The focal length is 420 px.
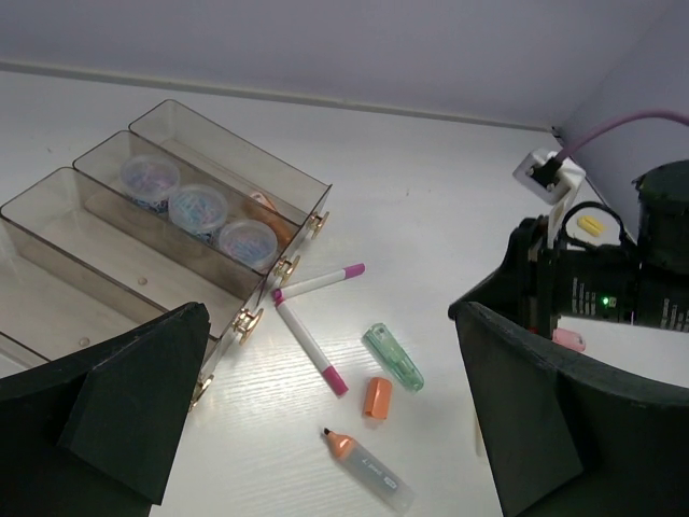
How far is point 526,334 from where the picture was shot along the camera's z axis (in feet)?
0.360

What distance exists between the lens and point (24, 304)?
0.375m

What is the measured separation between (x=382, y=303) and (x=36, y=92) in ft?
1.641

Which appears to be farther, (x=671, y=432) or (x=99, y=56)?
(x=99, y=56)

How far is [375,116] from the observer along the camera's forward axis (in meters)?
0.728

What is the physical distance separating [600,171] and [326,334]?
76.6 centimetres

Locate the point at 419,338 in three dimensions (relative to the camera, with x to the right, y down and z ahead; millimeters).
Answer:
(85, 88, 499)

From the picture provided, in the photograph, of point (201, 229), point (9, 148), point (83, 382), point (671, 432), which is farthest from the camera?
point (9, 148)

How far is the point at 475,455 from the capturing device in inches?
17.34

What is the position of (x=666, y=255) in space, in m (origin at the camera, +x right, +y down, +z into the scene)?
(0.204, -0.006, 0.266)

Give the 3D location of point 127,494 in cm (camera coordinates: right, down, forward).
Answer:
(-5.2, 5.4, 9.8)

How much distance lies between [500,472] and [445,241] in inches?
20.29

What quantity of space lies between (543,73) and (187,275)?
30.64 inches

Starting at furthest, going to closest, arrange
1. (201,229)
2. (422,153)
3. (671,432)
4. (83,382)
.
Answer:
(422,153), (201,229), (83,382), (671,432)

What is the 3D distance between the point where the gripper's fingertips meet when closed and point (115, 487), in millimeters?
80

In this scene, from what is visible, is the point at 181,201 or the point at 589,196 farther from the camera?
the point at 589,196

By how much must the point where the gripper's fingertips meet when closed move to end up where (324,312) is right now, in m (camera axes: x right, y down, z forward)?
(-0.020, 0.038, 0.327)

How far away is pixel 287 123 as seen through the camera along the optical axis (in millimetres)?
640

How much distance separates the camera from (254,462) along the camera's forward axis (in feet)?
1.209

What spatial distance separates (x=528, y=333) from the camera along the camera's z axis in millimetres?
110

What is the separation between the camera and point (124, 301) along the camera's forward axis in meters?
0.377

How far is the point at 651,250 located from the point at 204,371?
0.341 m

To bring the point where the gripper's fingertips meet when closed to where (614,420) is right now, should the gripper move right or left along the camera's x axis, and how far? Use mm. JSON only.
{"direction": "right", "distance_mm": 46}

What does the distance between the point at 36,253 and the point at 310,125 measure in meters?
0.414

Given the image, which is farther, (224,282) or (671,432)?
(224,282)

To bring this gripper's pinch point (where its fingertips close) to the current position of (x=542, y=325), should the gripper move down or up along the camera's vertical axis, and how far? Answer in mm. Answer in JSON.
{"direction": "down", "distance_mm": 30}

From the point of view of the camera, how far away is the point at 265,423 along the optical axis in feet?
1.278
